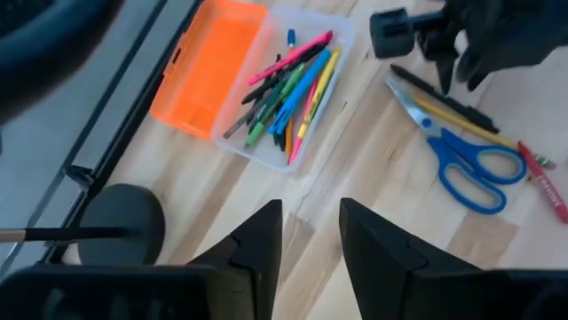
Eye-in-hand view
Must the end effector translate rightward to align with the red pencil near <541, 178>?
yes
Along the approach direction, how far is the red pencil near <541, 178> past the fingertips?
around 16.9cm
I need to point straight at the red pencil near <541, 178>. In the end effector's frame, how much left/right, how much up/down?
right 24.8cm; down 5.7cm
